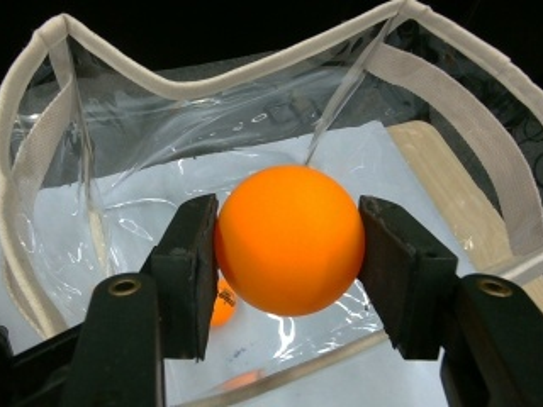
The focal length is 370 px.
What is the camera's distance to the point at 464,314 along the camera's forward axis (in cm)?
6.6

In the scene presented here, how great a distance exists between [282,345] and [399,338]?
261 mm

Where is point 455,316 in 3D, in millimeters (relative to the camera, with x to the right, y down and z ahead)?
(34, 21, 70)

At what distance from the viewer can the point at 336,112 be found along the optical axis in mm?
316

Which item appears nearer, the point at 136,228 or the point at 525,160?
the point at 525,160

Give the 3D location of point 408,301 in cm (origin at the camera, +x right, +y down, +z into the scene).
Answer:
(2.7, 1.9, 7.3)

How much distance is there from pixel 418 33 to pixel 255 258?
0.771 feet

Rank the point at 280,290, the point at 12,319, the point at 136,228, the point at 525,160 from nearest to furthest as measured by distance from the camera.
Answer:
the point at 280,290 < the point at 525,160 < the point at 12,319 < the point at 136,228

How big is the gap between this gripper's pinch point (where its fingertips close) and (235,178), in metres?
0.284

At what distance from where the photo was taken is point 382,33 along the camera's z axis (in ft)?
0.834

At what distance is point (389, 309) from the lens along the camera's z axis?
80 millimetres

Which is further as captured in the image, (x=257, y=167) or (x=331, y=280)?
(x=257, y=167)

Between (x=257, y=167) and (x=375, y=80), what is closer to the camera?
(x=375, y=80)

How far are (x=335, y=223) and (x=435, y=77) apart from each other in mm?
227

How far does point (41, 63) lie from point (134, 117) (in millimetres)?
98

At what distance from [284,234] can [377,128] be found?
429 mm

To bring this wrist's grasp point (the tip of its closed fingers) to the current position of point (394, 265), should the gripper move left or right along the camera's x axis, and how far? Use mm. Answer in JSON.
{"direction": "right", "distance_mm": 21}

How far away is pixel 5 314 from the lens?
288 millimetres

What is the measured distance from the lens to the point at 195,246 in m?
0.074

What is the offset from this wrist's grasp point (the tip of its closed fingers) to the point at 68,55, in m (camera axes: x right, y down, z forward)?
(-0.109, -0.083, 0.072)

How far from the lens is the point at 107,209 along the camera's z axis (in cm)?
34.7

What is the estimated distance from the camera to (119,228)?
0.342m

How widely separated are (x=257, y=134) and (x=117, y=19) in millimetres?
671

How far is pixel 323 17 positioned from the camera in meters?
1.079

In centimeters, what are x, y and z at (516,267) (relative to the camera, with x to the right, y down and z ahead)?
(9.6, 2.5, 14.7)

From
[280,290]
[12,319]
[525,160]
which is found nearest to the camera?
[280,290]

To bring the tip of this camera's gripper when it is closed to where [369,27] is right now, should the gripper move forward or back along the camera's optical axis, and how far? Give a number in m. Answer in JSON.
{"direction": "forward", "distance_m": 0.112}
